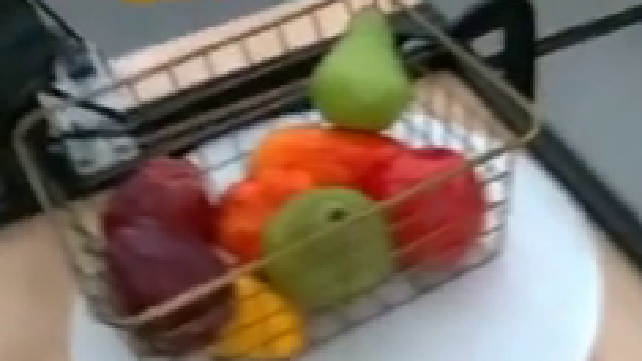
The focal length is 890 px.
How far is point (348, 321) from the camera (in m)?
0.589
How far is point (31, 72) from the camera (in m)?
0.639
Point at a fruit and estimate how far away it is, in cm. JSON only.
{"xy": [361, 88], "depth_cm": 60.9}
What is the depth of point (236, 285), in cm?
52.4
